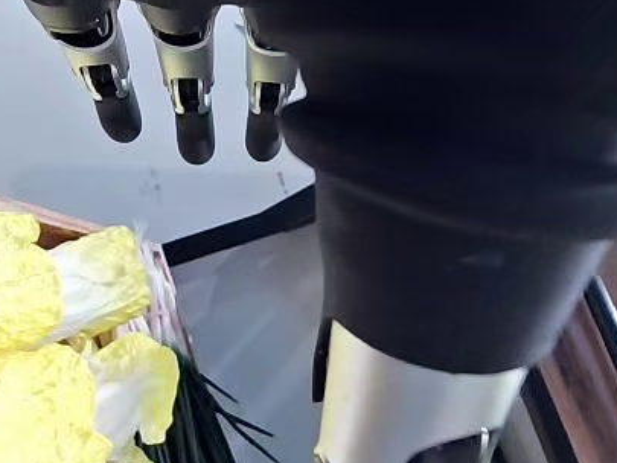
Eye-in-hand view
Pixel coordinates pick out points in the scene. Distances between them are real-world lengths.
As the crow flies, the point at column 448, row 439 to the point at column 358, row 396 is 16 millimetres.
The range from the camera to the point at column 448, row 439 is 78 millimetres.
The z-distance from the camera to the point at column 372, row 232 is 68 millimetres.
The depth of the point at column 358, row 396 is 80 millimetres.
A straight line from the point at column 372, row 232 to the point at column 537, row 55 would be 30 millimetres long.
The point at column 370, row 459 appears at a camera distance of 84 millimetres.
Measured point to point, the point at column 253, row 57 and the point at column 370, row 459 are 118 millimetres apart.
